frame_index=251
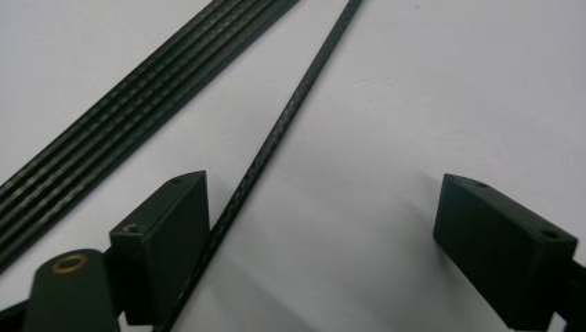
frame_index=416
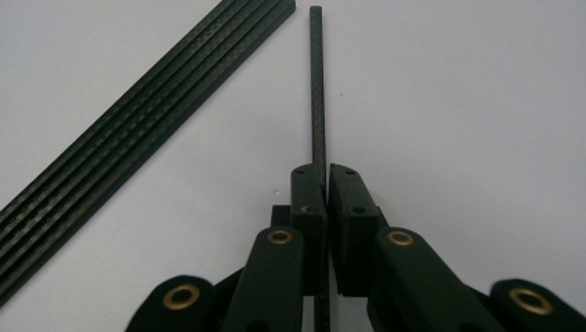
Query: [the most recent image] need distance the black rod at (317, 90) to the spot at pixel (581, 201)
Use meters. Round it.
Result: 0.11 m
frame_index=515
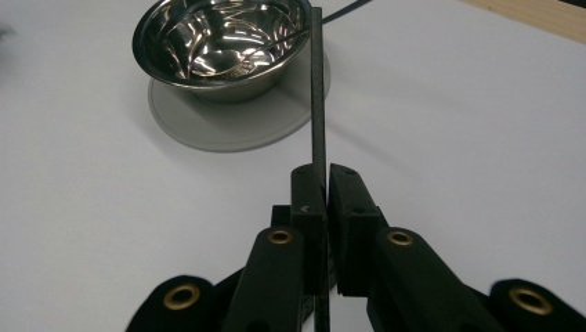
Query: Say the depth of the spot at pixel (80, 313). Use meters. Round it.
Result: 0.18 m
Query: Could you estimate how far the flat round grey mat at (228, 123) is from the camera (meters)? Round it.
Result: 0.24 m
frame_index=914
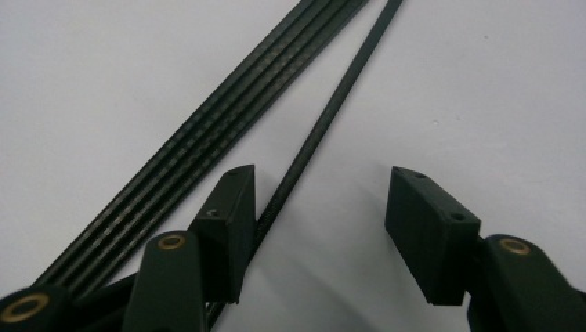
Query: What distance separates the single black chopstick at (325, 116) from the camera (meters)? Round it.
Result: 0.12 m
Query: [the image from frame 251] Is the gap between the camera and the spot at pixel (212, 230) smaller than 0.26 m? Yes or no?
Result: Yes
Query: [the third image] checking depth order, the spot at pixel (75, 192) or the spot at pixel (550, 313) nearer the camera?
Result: The spot at pixel (550, 313)
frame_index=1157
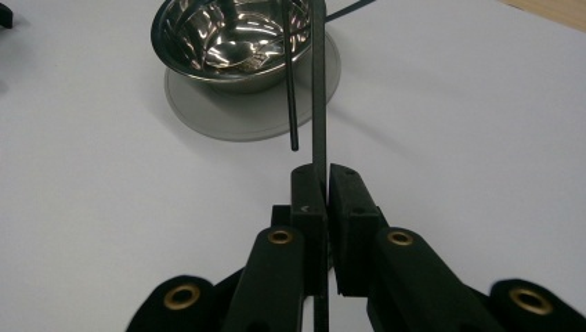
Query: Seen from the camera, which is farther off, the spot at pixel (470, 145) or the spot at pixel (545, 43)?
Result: The spot at pixel (545, 43)
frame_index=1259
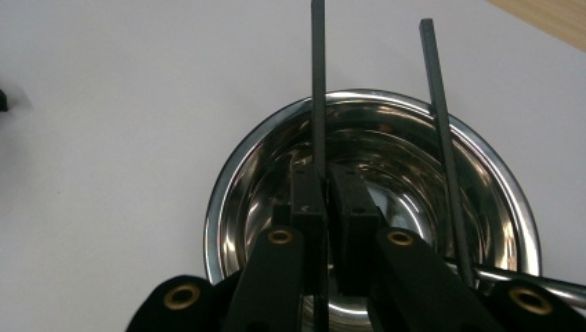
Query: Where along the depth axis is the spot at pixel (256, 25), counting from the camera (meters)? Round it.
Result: 0.25 m
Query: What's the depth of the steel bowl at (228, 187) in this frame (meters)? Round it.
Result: 0.14 m
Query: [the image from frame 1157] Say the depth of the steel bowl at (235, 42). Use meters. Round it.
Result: 0.27 m
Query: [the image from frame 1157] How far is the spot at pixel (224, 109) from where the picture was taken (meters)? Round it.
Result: 0.25 m
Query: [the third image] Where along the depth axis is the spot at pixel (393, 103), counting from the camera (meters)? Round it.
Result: 0.24 m
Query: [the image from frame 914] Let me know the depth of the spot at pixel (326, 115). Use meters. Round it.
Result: 0.12 m
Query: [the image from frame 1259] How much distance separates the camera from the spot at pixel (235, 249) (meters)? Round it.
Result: 0.13 m
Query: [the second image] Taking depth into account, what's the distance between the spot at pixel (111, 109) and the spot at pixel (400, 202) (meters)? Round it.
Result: 0.13 m
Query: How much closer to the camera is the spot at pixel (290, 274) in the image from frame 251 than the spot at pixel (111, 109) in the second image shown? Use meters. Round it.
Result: 0.03 m
